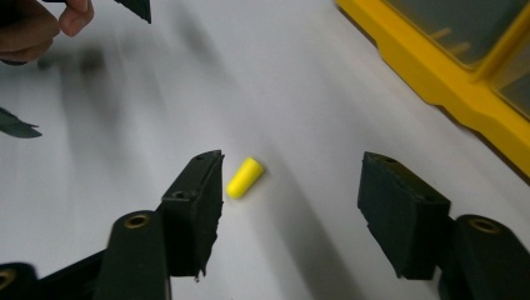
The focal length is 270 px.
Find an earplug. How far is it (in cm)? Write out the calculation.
Location: (244, 178)
Endpoints: (230, 198), (257, 162)
Size in the image = sqrt((257 - 230)^2 + (198 - 162)^2) = 45 px
Actual size ≈ 2.6 cm
Distance = focal length * actual size / size in the image = 270 * 2.6 / 45 = 15.6 cm
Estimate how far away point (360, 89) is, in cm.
18.7
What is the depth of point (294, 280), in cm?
13.7
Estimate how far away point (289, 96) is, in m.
0.192
